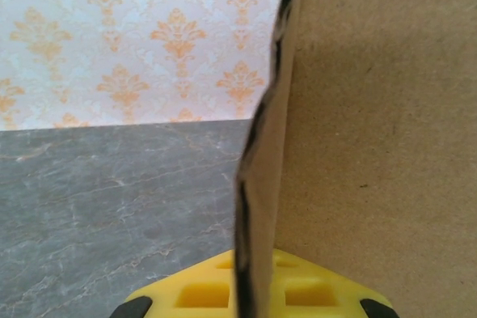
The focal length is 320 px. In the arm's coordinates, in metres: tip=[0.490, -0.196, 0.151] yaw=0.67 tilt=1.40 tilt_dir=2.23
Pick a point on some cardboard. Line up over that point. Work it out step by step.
Cardboard: at (394, 195)
Where the gripper would land: below the image
Error right in the image ≈ 0.036 m
Error up in the image ≈ 0.007 m
Image right, in the arm's axes = (cos(yaw), sin(yaw)) = (cos(0.67), sin(0.67)) = (0.784, 0.621)
Image up, in the arm's axes = (-sin(yaw), cos(yaw)) = (-0.621, 0.784)
Move = error right × image right + error up × image up = 0.036 × (0.784, 0.621) + 0.007 × (-0.621, 0.784) = (0.024, 0.028) m
Target = tip + move = (0.490, -0.196) + (0.024, 0.028) = (0.514, -0.168) m
Distance to move = √(0.024² + 0.028²) = 0.037 m
Lined up already (within 0.02 m)? 0.037 ≥ 0.02, so no
